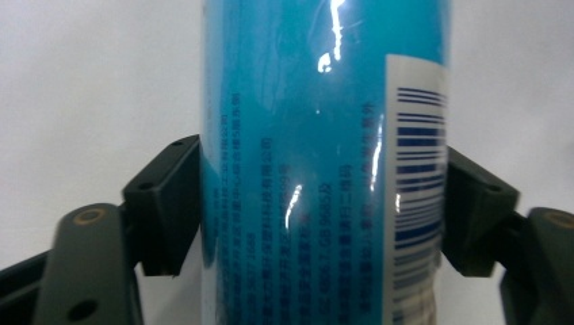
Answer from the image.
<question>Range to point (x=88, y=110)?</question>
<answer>Along the camera's viewing axis, point (x=88, y=110) is 3.9 inches out.</answer>
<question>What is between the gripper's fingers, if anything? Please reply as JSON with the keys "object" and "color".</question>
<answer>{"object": "shiny packaged item with printed text and a barcode", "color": "blue"}</answer>
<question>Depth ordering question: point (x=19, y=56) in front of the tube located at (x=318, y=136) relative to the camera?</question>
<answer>no</answer>
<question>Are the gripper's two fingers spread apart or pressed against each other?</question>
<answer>The two fingers are spread apart, one on each side of the item.</answer>
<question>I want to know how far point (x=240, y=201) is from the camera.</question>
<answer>The camera is separated from point (x=240, y=201) by 2.4 inches.</answer>
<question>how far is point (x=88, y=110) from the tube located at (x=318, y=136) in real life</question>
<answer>From the tube located at (x=318, y=136) to point (x=88, y=110) it is 3.4 inches.</answer>
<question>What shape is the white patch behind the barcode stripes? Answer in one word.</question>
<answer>Rectangular</answer>
